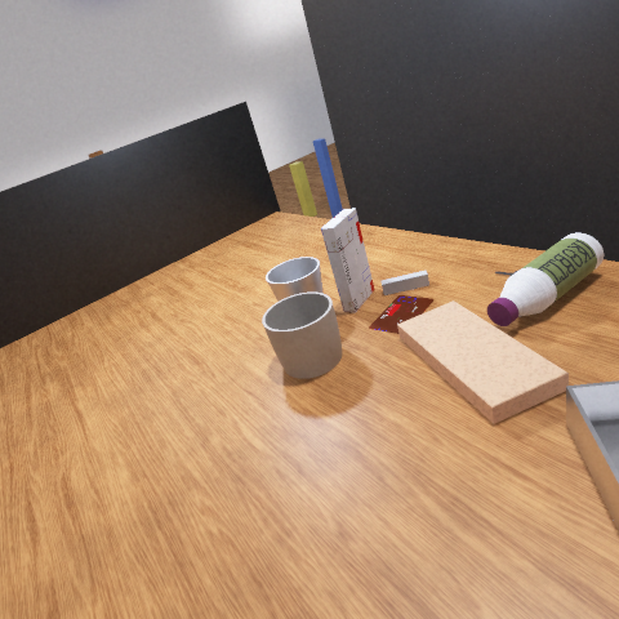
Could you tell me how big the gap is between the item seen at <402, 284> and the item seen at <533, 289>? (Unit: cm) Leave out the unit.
11.9
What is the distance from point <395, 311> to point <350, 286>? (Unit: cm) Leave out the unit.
7.0
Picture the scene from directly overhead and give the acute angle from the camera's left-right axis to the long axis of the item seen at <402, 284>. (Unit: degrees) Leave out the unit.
1
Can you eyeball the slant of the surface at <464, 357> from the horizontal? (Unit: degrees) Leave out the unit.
0
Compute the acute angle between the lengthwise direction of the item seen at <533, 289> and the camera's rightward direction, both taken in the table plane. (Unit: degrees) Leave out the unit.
36
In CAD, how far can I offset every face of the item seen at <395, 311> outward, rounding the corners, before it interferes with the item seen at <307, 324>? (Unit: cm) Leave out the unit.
4.8
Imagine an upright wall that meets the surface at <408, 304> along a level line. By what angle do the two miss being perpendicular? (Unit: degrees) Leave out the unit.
0
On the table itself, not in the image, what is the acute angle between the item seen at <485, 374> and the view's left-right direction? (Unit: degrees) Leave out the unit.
71
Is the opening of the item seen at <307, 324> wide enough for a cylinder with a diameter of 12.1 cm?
Nope
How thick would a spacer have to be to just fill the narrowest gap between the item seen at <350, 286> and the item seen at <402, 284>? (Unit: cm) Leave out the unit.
1.6
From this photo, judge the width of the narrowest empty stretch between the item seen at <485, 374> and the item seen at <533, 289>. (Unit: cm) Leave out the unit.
0.9
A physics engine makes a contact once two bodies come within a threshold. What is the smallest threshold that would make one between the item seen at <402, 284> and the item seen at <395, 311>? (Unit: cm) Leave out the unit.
0.9
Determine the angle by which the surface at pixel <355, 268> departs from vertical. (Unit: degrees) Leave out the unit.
0
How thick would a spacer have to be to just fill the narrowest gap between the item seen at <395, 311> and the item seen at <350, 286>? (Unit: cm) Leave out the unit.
3.9
